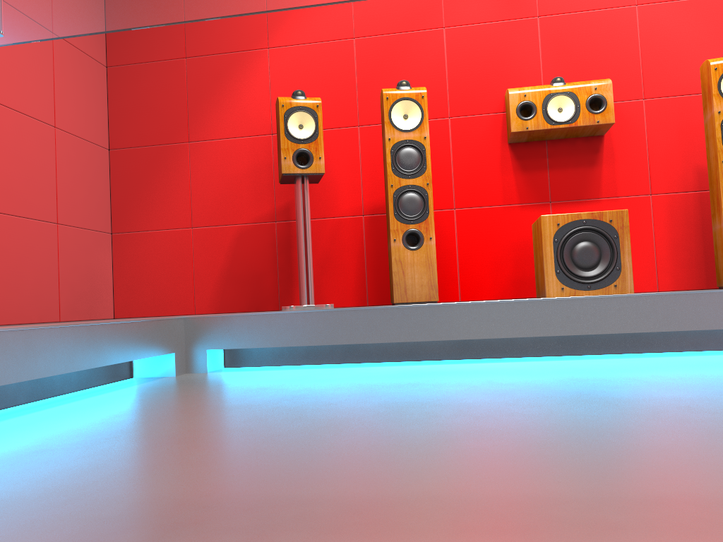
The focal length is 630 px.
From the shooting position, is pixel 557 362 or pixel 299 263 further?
pixel 299 263

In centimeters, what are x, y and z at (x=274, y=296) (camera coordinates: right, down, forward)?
(-49, 14, 351)

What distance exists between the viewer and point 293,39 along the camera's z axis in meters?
3.56

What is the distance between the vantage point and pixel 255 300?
3.53 meters

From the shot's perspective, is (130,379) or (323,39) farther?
(323,39)

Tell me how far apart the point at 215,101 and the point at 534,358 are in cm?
229

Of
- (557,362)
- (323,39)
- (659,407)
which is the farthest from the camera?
(323,39)

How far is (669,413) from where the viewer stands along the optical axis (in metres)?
1.35

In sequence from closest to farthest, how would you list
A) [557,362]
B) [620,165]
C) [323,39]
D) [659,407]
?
[659,407]
[557,362]
[620,165]
[323,39]

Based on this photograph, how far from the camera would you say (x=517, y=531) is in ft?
2.34

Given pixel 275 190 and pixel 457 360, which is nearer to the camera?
pixel 457 360

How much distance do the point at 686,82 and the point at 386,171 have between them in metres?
1.66

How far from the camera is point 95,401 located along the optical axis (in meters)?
1.98

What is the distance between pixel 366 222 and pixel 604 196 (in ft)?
4.13

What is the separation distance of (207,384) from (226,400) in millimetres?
448

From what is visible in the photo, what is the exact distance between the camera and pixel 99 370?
2.44 m

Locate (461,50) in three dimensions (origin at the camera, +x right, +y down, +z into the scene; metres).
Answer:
(0.54, -1.20, 3.40)

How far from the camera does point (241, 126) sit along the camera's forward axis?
11.8 feet

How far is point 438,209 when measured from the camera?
339 cm

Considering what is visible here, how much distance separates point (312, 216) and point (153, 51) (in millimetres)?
1385

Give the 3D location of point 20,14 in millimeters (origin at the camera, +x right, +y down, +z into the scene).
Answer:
(-231, -174, 424)

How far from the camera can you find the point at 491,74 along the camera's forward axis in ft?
11.1

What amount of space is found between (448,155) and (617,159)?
2.85 feet
